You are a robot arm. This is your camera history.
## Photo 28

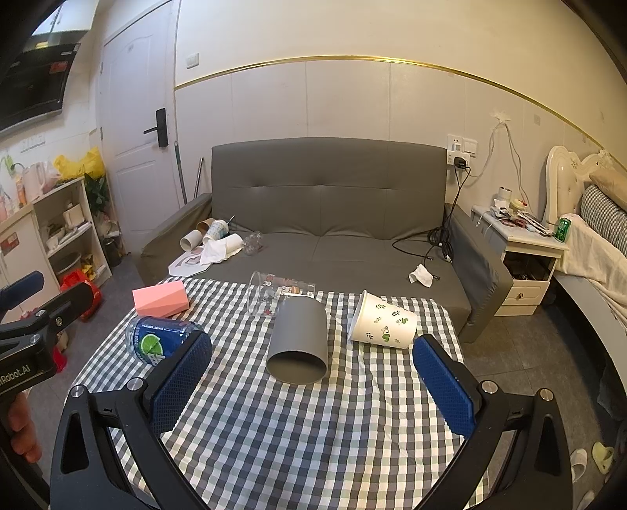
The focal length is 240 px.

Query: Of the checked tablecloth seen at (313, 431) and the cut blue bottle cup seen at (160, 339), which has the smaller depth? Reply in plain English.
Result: It looks like the checked tablecloth is nearer.
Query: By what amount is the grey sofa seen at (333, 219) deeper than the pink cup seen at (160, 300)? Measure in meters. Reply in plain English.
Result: 0.747 metres more distance.
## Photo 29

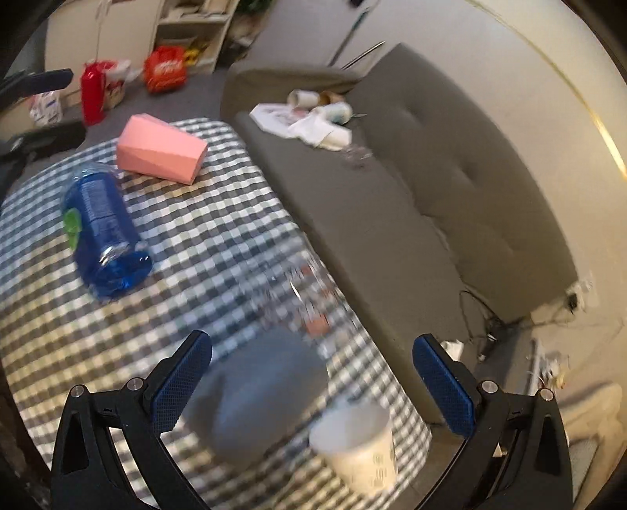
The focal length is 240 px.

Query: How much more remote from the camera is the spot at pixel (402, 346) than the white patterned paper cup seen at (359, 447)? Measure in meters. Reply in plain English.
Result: Approximately 0.400 metres.
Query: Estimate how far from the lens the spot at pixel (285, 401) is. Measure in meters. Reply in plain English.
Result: The spot at pixel (285, 401) sits about 0.136 metres away.
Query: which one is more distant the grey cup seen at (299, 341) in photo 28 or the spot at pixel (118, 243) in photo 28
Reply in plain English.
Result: That would be the spot at pixel (118, 243) in photo 28.
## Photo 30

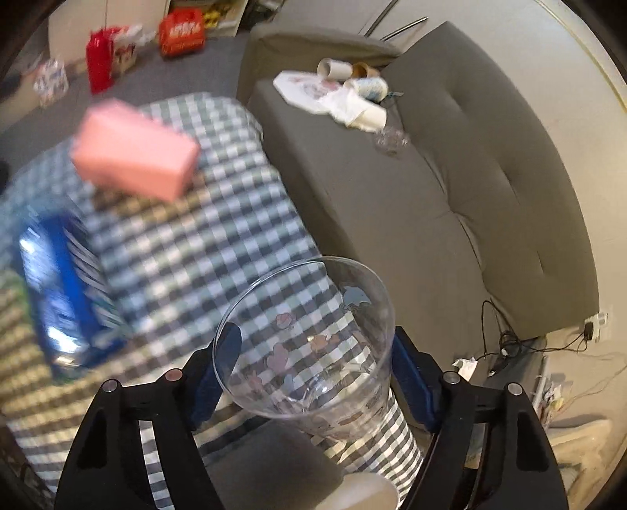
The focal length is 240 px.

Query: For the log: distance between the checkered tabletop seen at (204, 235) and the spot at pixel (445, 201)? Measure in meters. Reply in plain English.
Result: I get 0.752 metres.
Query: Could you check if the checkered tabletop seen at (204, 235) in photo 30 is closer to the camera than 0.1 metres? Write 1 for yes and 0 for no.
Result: 0
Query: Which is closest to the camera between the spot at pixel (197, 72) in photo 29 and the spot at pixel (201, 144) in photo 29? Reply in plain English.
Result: The spot at pixel (201, 144) in photo 29, I think.
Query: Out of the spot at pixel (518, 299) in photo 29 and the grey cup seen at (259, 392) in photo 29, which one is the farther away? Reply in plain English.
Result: The spot at pixel (518, 299) in photo 29 is farther.
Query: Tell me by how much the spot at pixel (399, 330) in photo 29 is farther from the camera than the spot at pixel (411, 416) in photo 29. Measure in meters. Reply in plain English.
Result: Roughly 0.317 metres.
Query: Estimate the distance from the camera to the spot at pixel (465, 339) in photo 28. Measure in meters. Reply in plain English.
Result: 0.725 metres.
